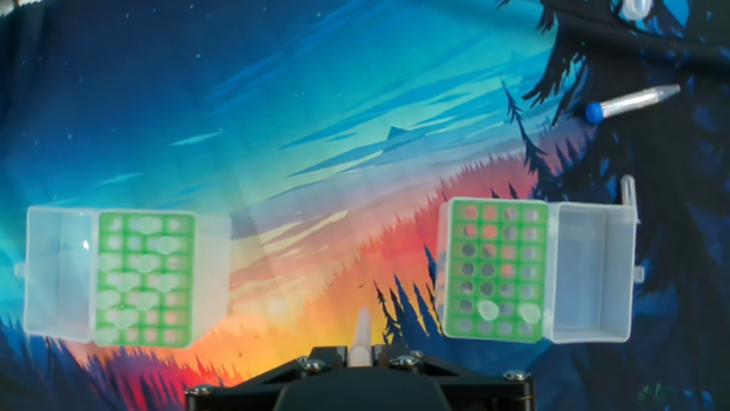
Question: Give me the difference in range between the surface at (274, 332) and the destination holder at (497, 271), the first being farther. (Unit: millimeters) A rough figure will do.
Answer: It's 142 millimeters deeper.

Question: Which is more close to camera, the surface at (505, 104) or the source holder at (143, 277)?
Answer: The source holder at (143, 277) is closest.

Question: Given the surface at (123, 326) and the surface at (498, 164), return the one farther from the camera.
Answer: I'd go with the surface at (498, 164).

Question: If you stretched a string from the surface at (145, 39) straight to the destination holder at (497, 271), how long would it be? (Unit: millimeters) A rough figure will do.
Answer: They're about 475 millimeters apart.

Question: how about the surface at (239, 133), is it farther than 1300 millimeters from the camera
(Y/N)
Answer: N

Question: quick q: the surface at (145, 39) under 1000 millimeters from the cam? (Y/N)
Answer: Y

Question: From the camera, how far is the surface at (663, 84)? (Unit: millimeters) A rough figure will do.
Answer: It's 600 millimeters away.

